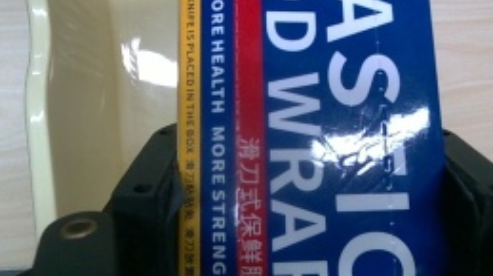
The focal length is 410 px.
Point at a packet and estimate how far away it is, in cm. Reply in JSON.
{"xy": [313, 263], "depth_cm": 8.1}
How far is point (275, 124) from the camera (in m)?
0.09
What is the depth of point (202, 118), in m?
0.09
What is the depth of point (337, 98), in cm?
8.8
